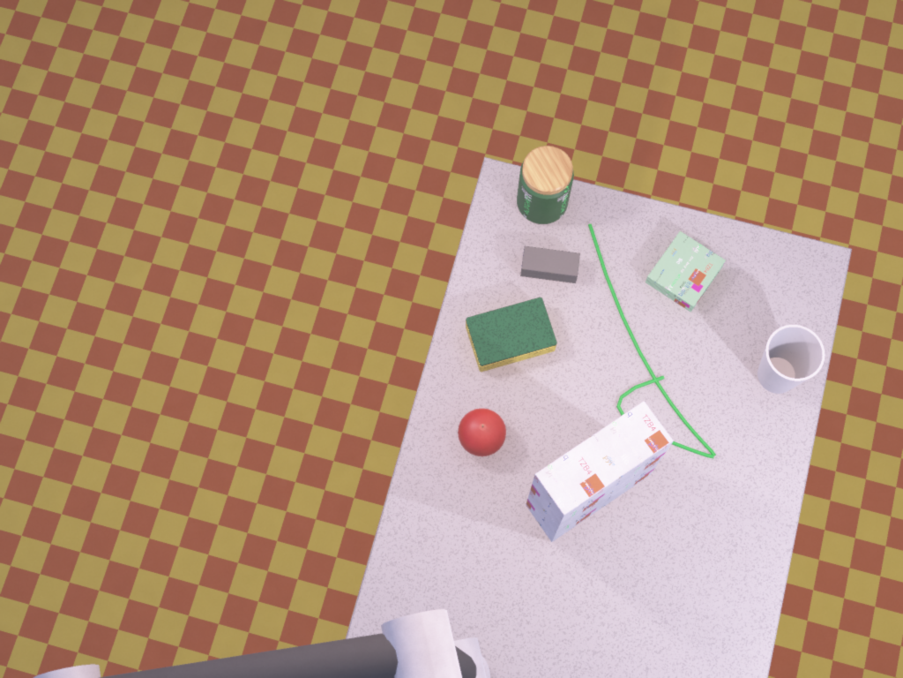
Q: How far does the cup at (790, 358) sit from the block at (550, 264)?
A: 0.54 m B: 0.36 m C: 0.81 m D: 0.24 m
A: B: 0.36 m
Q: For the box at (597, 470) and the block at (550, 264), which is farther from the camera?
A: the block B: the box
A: A: the block
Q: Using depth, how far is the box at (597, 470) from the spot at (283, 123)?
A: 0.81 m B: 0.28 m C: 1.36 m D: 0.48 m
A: C: 1.36 m
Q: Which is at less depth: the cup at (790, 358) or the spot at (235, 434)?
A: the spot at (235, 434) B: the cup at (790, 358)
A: B: the cup at (790, 358)
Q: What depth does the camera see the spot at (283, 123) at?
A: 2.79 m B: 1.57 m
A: A: 2.79 m
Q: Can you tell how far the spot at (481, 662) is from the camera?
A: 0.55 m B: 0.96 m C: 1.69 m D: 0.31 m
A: C: 1.69 m
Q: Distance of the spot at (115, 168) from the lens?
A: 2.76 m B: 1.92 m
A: A: 2.76 m
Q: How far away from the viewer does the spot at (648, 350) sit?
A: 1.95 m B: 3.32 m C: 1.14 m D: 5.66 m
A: A: 1.95 m
